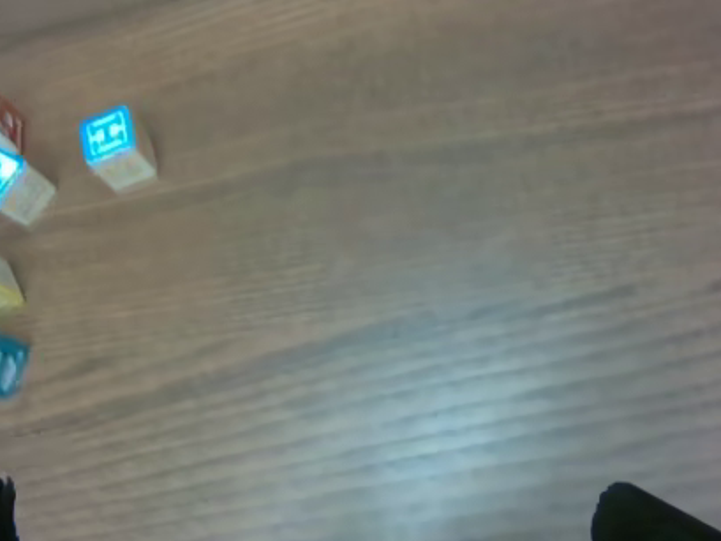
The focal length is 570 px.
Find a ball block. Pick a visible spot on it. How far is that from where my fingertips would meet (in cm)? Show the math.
Where the fingertips would meet: at (319, 510), depth ~ 9.5 cm
Ball block: at (120, 159), depth ~ 32.0 cm
Ahead = object depth - fingertip depth = 32.0 - 9.5 = 22.5 cm
Right of the fingertips ~ -11.2 cm
Down from the fingertips ~ -11.4 cm
Distance = sqrt(ahead**2 + right**2 + down**2) = sqrt(22.5**2 + (-11.2)**2 + (-11.4)**2) = 27.6 cm
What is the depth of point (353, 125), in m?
0.325
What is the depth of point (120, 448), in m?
0.283
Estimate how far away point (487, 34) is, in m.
0.329
